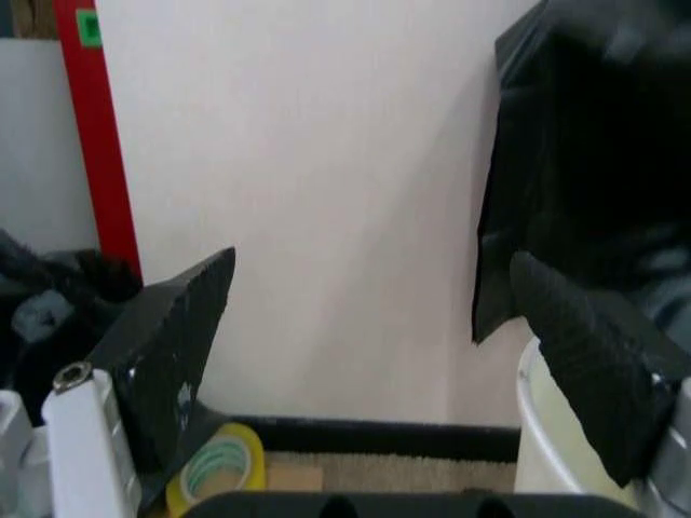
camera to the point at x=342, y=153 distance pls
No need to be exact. 18 inches
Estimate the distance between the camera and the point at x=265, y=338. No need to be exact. 21 inches
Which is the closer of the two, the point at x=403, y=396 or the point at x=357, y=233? the point at x=357, y=233
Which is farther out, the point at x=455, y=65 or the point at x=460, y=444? the point at x=460, y=444
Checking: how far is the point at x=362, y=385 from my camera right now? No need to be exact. 22 inches
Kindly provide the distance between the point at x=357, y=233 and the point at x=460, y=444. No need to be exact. 13 inches
